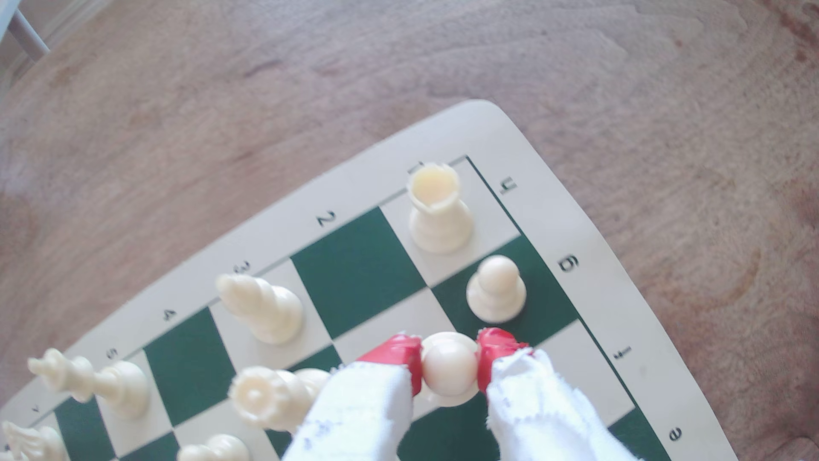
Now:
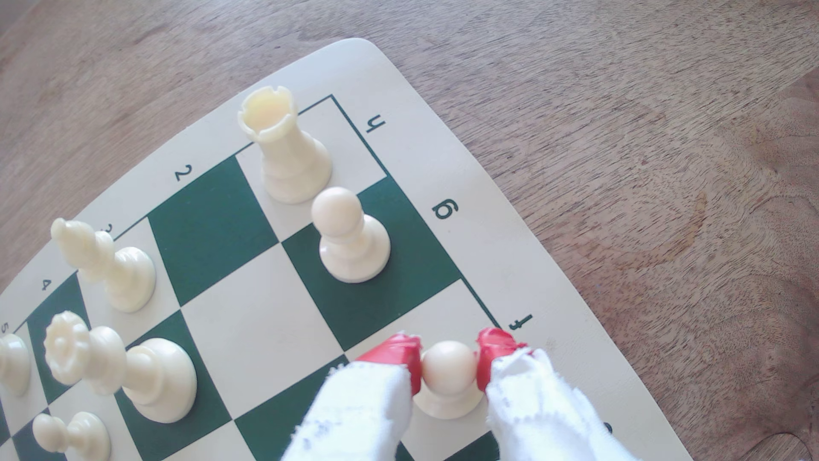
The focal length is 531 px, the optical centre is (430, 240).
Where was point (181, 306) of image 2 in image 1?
[333, 341]
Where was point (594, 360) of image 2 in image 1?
[675, 383]
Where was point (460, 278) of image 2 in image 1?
[578, 319]
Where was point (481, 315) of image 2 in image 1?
[593, 348]
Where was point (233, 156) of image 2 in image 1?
[378, 208]
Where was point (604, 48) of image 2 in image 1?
[685, 118]
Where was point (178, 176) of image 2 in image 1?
[321, 221]
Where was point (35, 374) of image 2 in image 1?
[156, 398]
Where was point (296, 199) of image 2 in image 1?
[443, 250]
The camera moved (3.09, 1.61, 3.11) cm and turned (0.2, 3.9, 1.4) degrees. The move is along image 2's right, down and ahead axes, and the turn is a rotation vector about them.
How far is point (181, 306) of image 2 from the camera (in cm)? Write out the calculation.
In image 1: (333, 341)
Lens distortion: too large to triangulate
Depth ≈ 13.8 cm
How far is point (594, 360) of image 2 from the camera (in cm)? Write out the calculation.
In image 1: (675, 383)
Lens distortion: too large to triangulate
Depth ≈ 12.9 cm
